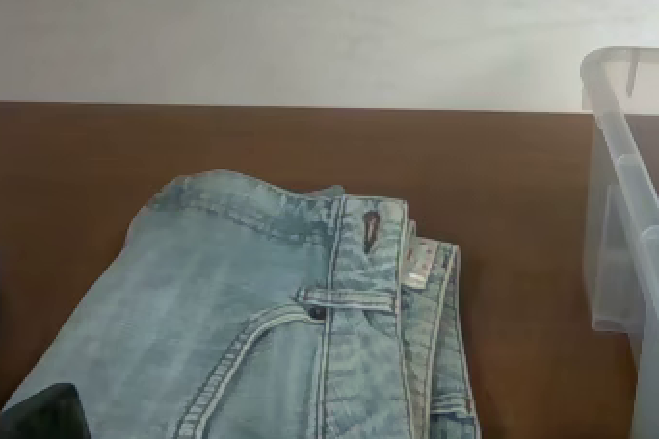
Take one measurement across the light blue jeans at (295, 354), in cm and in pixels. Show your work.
Actual size ≈ 19.8 cm
Endpoints: (45, 354), (463, 354)
Size in pixels = 463 − 45 = 418 px
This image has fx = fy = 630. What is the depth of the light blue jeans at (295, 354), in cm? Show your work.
Distance = focal length × actual size / size in pixels = 630 × 19.8 / 418 = 29.8 cm
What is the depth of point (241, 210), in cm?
36.9
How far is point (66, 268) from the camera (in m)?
0.407
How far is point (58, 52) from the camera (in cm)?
63.3
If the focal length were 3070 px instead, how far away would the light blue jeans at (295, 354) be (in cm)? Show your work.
Distance = focal length × actual size / size in pixels = 3070 × 19.8 / 418 = 145.4 cm
